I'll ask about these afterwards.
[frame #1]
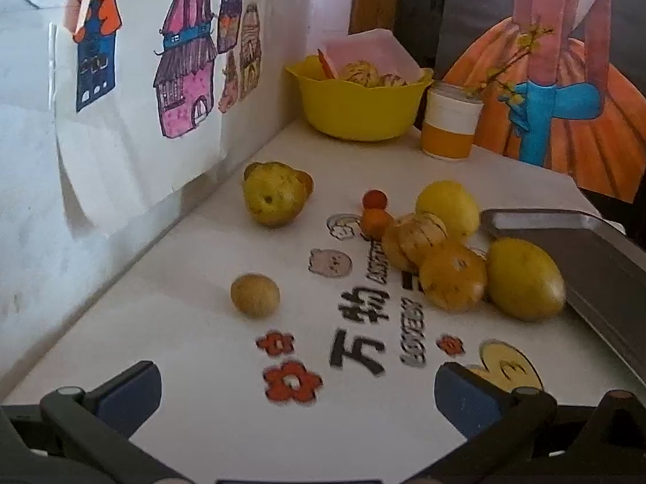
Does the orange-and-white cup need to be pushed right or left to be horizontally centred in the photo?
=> left
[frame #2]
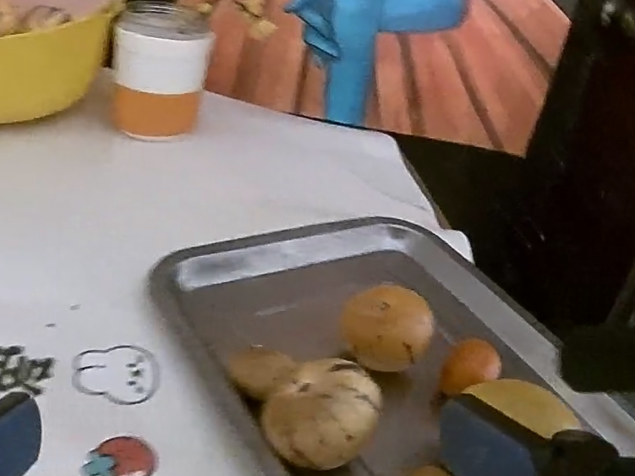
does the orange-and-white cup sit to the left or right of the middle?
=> left
